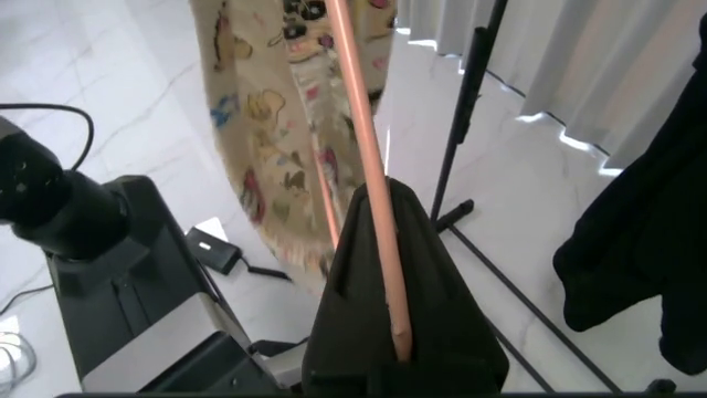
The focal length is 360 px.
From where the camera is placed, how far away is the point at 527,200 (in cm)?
127.3

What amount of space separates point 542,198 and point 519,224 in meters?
0.146

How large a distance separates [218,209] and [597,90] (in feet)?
4.625

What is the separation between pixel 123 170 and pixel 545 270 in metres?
1.634

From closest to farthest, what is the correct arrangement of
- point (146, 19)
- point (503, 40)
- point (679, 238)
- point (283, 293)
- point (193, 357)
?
point (193, 357), point (679, 238), point (283, 293), point (503, 40), point (146, 19)

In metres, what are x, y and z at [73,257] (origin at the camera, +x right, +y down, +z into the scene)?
(-0.313, 0.068, 0.398)

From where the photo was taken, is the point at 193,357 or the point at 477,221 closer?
the point at 193,357

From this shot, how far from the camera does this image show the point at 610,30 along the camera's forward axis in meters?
1.093

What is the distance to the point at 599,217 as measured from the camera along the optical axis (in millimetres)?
668

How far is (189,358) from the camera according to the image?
0.347 meters

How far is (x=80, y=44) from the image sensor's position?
2.026m

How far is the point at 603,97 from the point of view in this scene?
1.237m

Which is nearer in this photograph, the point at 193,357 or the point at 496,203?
the point at 193,357

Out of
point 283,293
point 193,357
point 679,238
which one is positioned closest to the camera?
point 193,357

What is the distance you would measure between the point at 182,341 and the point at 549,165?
4.512ft

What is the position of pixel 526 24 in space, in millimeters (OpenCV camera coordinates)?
(666, -654, 1348)

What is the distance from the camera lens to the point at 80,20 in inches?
85.44

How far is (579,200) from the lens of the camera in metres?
1.255

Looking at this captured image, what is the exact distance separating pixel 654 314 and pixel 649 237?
0.737 metres

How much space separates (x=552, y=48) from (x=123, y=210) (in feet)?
4.502

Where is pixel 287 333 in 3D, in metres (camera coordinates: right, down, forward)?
(-0.188, 0.404, 1.061)

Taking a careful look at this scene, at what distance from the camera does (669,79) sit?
3.417 feet
